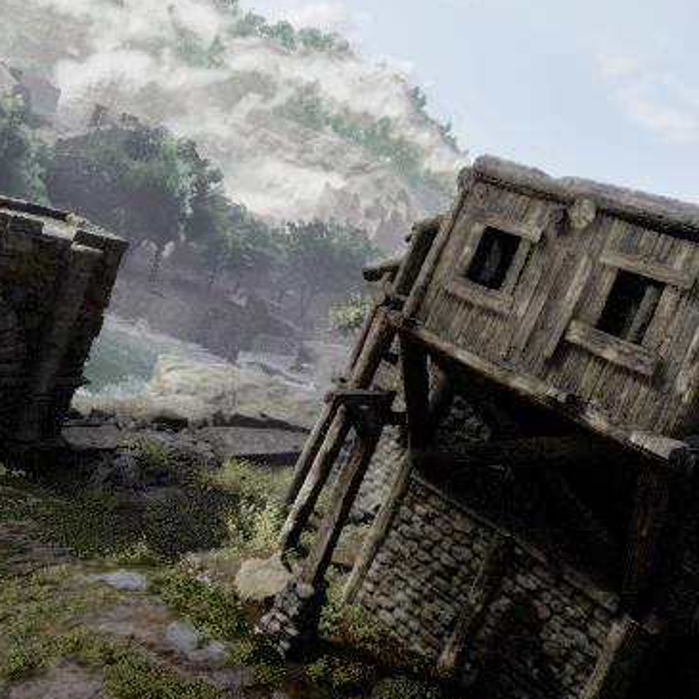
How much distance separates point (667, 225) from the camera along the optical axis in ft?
25.1

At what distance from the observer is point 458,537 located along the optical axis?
11.5 m

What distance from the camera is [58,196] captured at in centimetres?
5688

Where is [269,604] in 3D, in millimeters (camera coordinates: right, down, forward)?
(-1387, 4733, 12038)

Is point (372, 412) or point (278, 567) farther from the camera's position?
point (278, 567)

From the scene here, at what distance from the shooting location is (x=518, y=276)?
29.7 feet

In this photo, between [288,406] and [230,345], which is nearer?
[288,406]

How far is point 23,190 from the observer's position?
148 feet

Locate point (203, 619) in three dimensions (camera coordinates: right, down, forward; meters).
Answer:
(-2.30, 4.46, 10.91)

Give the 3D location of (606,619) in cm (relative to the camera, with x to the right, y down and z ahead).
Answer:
(417, 436, 949)

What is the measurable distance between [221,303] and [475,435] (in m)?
55.3

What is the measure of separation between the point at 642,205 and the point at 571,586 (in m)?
6.34

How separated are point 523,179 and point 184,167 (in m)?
48.6

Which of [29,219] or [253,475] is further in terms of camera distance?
[253,475]

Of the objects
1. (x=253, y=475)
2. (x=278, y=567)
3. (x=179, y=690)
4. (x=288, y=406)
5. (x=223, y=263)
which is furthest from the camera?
(x=223, y=263)

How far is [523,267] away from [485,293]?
0.73 m

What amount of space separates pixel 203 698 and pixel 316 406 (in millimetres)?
22899

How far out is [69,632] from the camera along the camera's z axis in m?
9.84

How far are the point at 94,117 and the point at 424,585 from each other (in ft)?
249

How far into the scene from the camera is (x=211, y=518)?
15.4 meters

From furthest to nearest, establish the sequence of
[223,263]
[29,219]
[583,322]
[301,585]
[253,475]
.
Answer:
[223,263] → [253,475] → [29,219] → [301,585] → [583,322]

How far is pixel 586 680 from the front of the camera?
955 centimetres

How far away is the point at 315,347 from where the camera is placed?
190 feet
